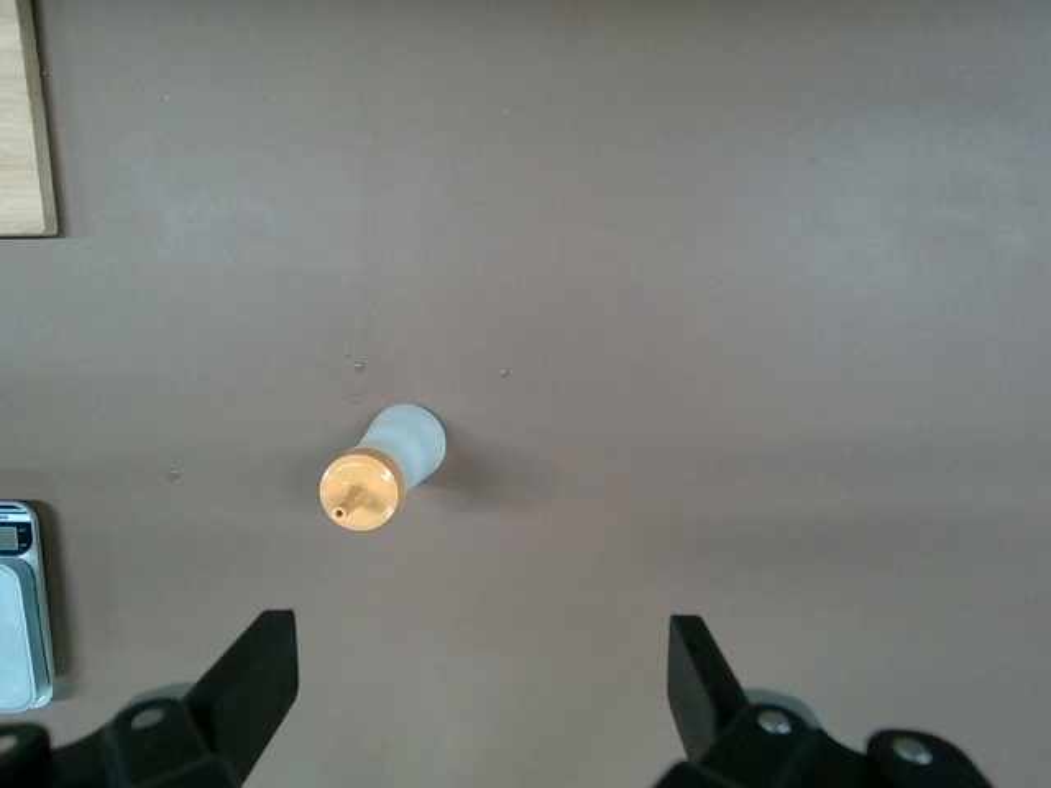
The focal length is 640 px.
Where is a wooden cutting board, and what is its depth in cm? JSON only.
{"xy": [27, 192], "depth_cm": 54.3}
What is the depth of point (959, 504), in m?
0.575
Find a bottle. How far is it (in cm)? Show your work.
Pixel: (399, 452)
Opposite edges: (358, 443), (408, 491)
Size in pixels = sqrt((408 - 358)**2 + (491 - 443)**2) = 69 px
Actual size ~ 4.7 cm
Depth = focal length * actual size / size in pixels = 640 * 4.7 / 69 = 43.6 cm
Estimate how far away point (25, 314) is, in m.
0.573
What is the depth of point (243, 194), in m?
0.552
